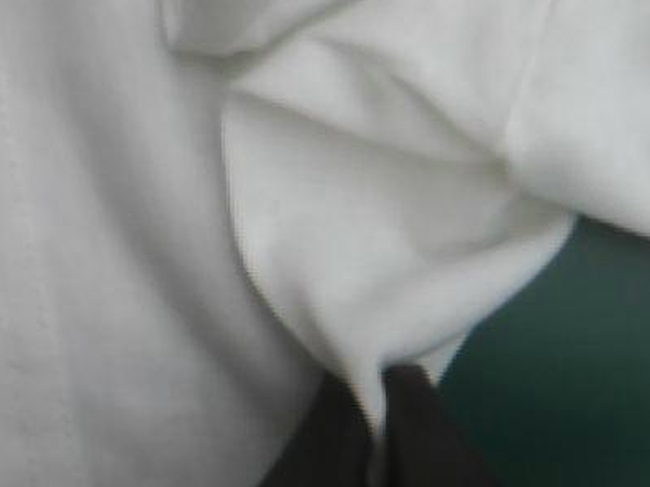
<question>Please report the distance between the lens and the spot at pixel (x=205, y=174). [millimeters] Roughly is fine.</question>
<answer>116 millimeters</answer>
<question>Give the depth of the spot at pixel (x=631, y=355) relative to the camera. [millimeters] Roughly is fine.</question>
<answer>121 millimeters</answer>
<question>What's the distance to the spot at pixel (x=20, y=46) from the camera position? [millimeters] Roughly is fine.</question>
<answer>117 millimeters</answer>
<question>How far does the spot at pixel (x=596, y=286) lie from the point of view of this shot? [millimeters] Roughly is fine.</question>
<answer>120 millimeters</answer>
<question>In the actual world, the spot at pixel (x=205, y=174) is how far from the spot at pixel (x=631, y=355)? [millimeters] Roughly is fine.</question>
<answer>69 millimeters</answer>
